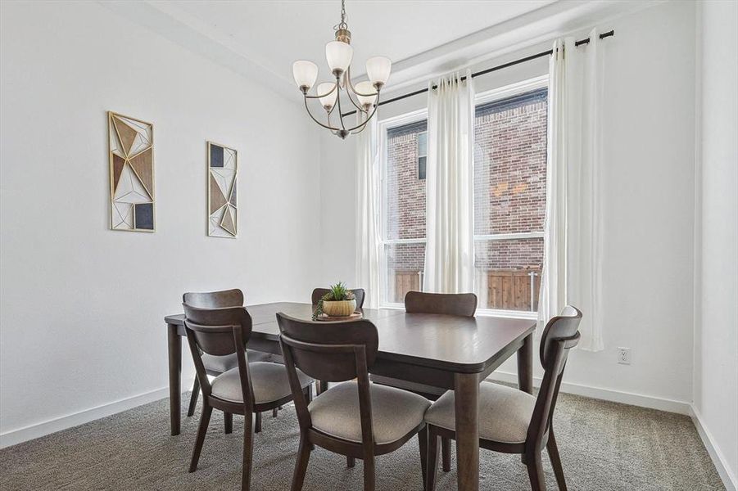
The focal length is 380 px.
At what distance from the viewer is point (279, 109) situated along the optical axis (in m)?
4.18

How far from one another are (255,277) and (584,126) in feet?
10.7

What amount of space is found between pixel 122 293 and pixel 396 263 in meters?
2.54

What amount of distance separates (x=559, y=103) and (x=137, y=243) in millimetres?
3495

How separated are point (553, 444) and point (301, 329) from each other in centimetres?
117

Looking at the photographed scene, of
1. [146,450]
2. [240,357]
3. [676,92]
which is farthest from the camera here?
[676,92]

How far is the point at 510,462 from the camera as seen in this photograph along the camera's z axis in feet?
6.48

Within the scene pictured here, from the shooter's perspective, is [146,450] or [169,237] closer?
[146,450]

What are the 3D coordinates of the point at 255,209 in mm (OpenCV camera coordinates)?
(-1172, -378, 3902)

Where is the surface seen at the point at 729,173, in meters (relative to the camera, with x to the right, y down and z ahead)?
(1.77, -0.35, 1.85)

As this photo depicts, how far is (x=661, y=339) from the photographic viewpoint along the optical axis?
2.68 m

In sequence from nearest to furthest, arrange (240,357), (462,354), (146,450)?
(462,354) → (240,357) → (146,450)

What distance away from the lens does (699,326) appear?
8.02 ft

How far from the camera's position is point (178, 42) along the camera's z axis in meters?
3.17

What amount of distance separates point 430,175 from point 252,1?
206 centimetres

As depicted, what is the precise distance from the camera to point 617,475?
6.08 ft

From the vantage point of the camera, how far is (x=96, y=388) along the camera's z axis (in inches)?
103

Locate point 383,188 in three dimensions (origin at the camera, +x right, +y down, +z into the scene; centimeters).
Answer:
(16, -64, 421)

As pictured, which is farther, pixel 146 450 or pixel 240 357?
pixel 146 450

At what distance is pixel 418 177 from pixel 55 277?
10.4 ft

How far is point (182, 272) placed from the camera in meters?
3.21

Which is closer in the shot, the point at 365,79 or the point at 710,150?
the point at 710,150

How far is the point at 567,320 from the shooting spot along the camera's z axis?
4.38ft
